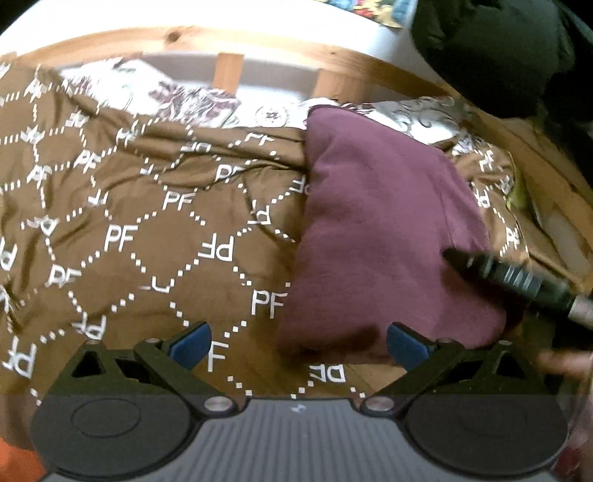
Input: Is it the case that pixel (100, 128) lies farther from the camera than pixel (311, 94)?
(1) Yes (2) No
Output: 2
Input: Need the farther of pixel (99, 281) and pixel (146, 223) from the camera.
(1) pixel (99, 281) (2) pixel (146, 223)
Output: 2
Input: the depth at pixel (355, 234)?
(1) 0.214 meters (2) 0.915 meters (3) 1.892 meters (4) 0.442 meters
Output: 1
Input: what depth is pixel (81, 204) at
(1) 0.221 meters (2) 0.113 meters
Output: 1
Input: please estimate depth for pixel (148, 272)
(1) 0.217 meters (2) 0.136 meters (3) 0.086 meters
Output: 1
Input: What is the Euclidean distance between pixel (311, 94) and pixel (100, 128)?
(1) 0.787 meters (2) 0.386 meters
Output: 2
